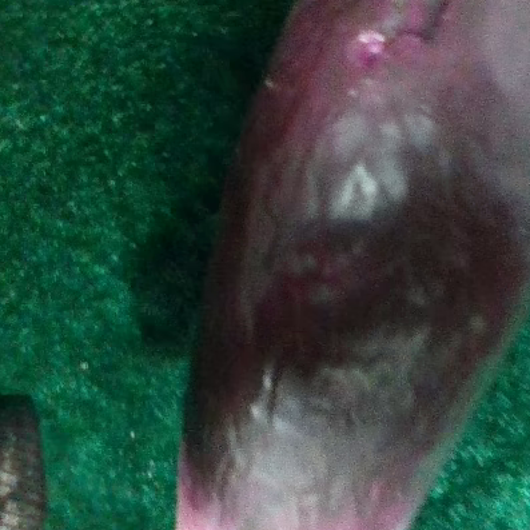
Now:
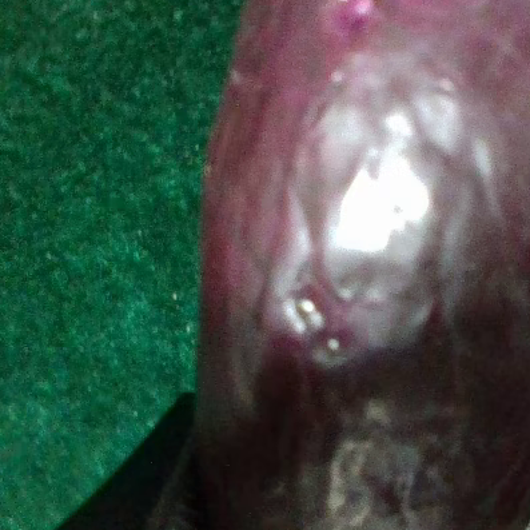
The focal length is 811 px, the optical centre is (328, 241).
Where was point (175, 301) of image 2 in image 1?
[133, 439]
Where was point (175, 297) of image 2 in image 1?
[133, 434]
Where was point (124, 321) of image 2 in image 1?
[75, 461]
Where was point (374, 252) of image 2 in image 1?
moved
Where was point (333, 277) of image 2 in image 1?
moved
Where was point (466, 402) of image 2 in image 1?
moved
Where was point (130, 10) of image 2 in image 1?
[58, 117]
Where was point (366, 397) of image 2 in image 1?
moved
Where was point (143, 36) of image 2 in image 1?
[76, 146]
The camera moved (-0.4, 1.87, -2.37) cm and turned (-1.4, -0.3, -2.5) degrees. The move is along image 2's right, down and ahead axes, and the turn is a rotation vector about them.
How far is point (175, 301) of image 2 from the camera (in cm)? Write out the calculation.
Match in image 1: (133, 439)
Lens distortion: small
With the camera's turn undone = (133, 439) rotated by (1.4, 0.3, 2.5) degrees = (131, 409)
Parallax in y = 409 − 301 = 108 px
Pixels from centre = 409 − 241 = 168 px
Depth = (focal length × move down − pixels from centre × move ahead) / parallax = (811 × 1.87 − 168 × (-2.37)) / 108 = (1516.57 − (-398.16)) / 108 = 1914.73 / 108 = 17.7 cm
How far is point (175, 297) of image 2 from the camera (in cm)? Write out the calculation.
Match in image 1: (133, 434)
Lens distortion: small
With the camera's turn undone = (133, 434) rotated by (1.4, 0.3, 2.5) degrees = (131, 404)
Parallax in y = 404 − 297 = 107 px
Pixels from centre = 404 − 241 = 163 px
Depth = (focal length × move down − pixels from centre × move ahead) / parallax = (811 × 1.87 − 163 × (-2.37)) / 107 = (1516.57 − (-386.31)) / 107 = 1902.88 / 107 = 17.8 cm
